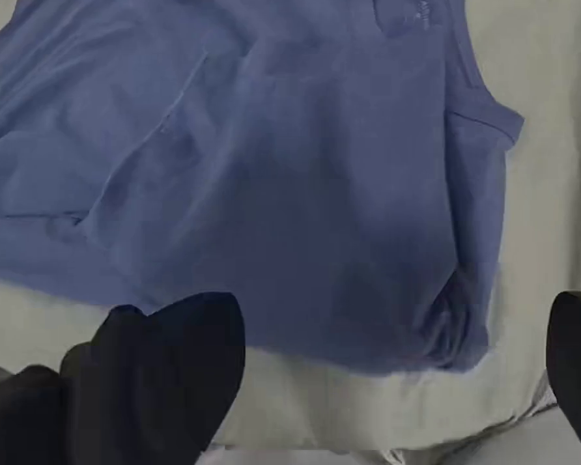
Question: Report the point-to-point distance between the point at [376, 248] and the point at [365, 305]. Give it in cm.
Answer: It's about 2.6 centimeters.

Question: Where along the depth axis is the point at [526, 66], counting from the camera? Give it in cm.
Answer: Approximately 17.7 centimeters.

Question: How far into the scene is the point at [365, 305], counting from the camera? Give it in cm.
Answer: 16.3 centimeters from the camera.

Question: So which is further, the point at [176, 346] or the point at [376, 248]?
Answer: That's the point at [376, 248].

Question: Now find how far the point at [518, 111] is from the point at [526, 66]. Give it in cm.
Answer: It's about 3.8 centimeters.

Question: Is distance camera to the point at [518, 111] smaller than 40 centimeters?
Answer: Yes.

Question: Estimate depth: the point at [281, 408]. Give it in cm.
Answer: The depth is 17.1 centimeters.

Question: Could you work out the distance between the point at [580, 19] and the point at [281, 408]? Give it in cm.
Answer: ~31.3 centimeters

